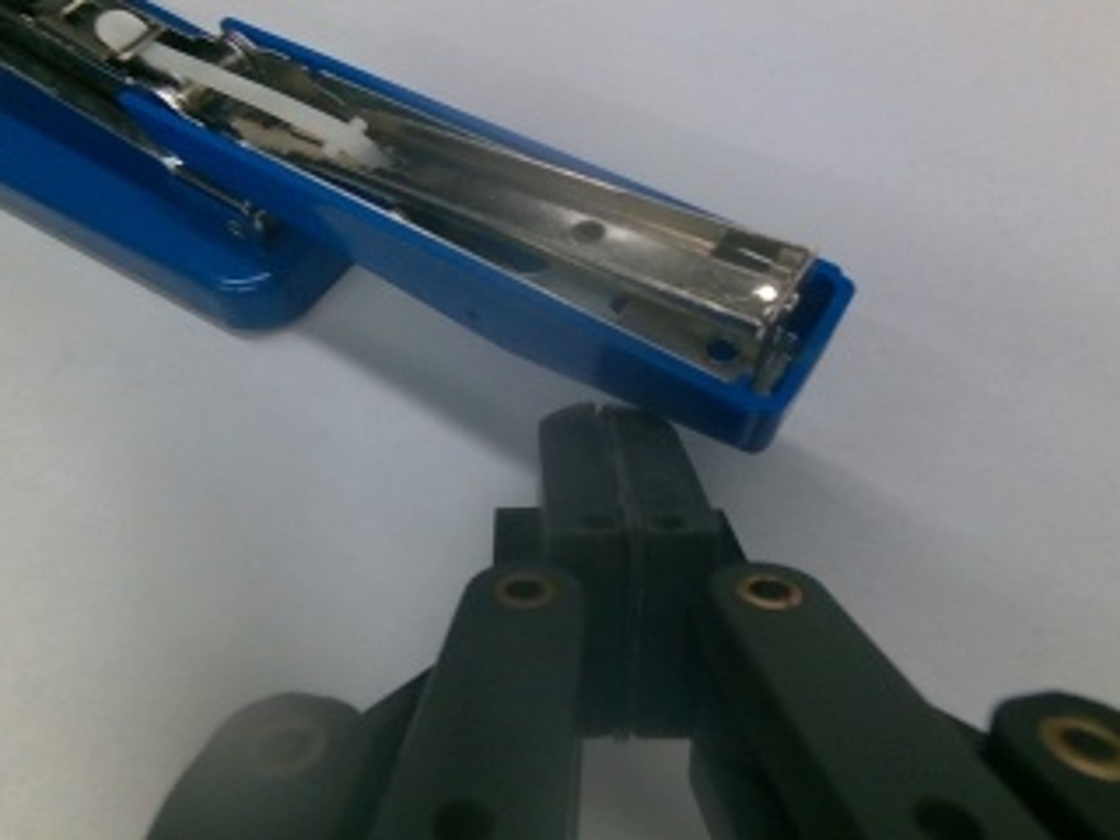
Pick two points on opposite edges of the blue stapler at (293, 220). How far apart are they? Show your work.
Physical span ~ 4.7 cm
Endpoints: (249, 330), (356, 67)
Span in the image = sqrt((356 - 249)**2 + (330 - 67)**2) = 284 px
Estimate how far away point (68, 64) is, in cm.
13.4
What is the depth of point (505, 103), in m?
0.164
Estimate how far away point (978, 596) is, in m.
0.108
